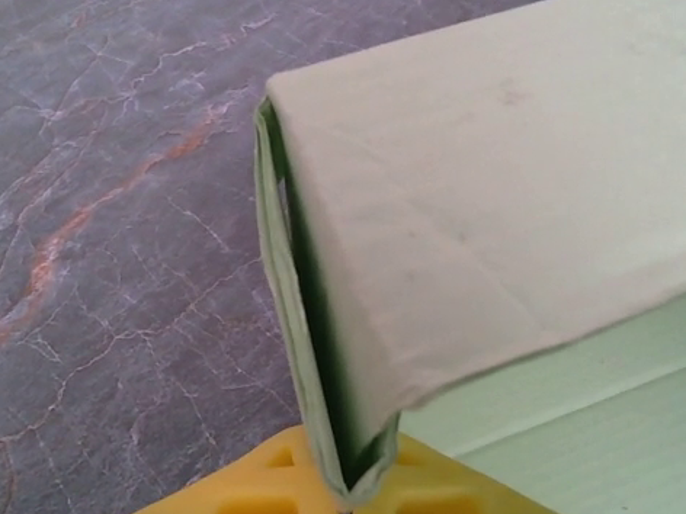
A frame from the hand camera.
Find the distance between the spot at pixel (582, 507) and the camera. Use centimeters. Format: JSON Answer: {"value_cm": 13.1}
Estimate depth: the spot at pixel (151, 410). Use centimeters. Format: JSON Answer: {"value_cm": 15.0}
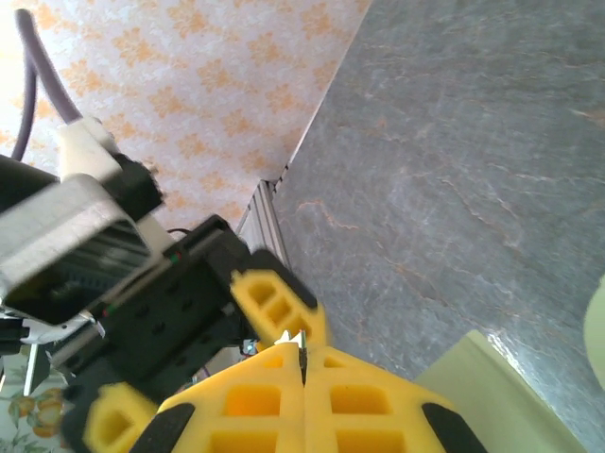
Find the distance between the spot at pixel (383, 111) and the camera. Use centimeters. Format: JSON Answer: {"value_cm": 45.2}
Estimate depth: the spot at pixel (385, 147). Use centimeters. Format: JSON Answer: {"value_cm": 43.7}
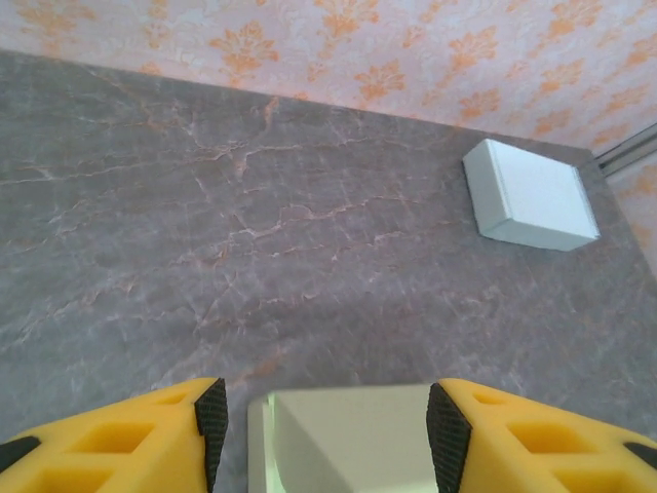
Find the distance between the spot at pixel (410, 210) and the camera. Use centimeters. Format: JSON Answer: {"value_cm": 41.1}
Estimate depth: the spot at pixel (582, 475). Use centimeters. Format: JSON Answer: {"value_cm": 5.8}
